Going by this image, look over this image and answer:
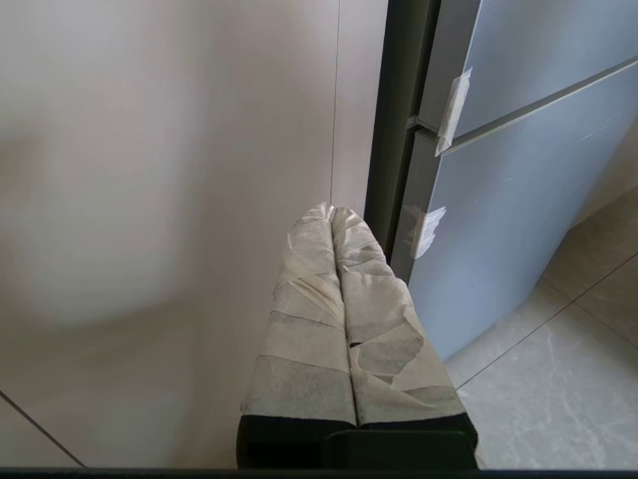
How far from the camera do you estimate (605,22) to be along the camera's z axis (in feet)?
1.984

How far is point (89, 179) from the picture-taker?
37.2cm

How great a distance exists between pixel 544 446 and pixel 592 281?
586 mm

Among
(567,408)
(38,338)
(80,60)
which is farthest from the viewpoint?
(567,408)

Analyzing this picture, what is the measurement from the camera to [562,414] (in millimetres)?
1145

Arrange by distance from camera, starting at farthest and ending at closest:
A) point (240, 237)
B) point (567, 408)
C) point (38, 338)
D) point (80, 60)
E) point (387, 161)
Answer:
point (567, 408) → point (387, 161) → point (240, 237) → point (38, 338) → point (80, 60)

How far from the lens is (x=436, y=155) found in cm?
55.7

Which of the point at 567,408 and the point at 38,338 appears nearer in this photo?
the point at 38,338

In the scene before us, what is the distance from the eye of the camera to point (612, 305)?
1368 mm

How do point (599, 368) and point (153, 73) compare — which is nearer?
point (153, 73)

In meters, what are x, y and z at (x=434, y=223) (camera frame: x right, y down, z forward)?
(0.166, -0.023, 0.646)

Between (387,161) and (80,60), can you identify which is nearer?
(80,60)

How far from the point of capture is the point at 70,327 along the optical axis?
1.495ft

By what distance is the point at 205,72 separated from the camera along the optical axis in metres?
0.382

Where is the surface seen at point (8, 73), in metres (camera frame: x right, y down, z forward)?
(-0.216, -0.115, 0.292)

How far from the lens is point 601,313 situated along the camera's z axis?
134.8 cm

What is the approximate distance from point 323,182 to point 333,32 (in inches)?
7.43

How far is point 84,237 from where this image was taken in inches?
15.87

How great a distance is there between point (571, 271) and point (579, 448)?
22.13 inches

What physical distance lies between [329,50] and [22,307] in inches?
15.71

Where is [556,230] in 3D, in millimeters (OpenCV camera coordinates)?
(550, -21, 1051)

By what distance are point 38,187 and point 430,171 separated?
44.1cm

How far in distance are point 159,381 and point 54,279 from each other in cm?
26.5
